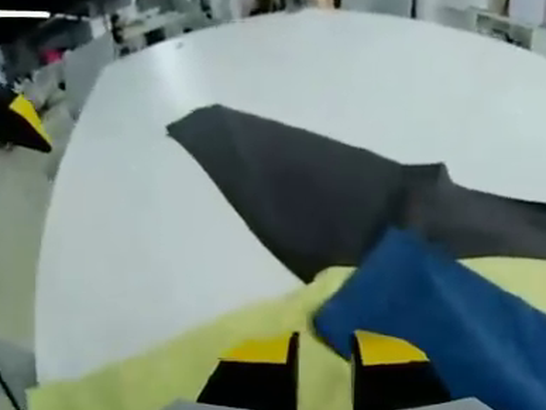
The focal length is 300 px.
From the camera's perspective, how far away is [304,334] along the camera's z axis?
0.147 meters

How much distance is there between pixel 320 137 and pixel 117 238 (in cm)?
22.2

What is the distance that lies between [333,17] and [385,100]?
93.0cm

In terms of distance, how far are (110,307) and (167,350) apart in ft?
0.217

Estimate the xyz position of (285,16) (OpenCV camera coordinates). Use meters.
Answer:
(0.026, -0.907, 1.239)

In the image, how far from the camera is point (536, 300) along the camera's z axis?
123 millimetres

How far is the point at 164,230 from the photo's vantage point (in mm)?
239

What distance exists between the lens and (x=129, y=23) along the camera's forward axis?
4.440 m

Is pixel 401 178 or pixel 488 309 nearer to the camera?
pixel 488 309

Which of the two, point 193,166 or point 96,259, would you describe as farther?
point 193,166

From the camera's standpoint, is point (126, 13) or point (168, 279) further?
point (126, 13)

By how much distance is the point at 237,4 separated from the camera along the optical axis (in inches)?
195.87

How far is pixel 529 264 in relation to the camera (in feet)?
0.466

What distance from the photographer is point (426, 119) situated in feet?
0.998

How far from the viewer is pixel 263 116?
0.364m

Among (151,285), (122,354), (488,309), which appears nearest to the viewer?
(488,309)

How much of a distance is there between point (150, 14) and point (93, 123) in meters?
5.599

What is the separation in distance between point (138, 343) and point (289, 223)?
0.448 feet

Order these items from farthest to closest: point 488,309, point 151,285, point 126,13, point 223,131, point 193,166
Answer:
point 126,13, point 223,131, point 193,166, point 151,285, point 488,309

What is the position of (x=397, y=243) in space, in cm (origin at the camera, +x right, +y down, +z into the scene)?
(7.9, 2.5, 17.9)

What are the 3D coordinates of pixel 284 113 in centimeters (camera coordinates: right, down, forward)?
(1.2, -11.4, 36.1)

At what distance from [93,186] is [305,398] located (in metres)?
0.326

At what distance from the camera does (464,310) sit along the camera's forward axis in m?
0.134
